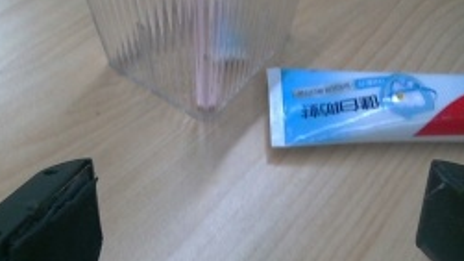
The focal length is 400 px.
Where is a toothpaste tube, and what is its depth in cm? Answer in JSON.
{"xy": [333, 108], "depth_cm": 22.3}
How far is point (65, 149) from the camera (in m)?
0.22
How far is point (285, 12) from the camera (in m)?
0.24
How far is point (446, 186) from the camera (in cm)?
8.8
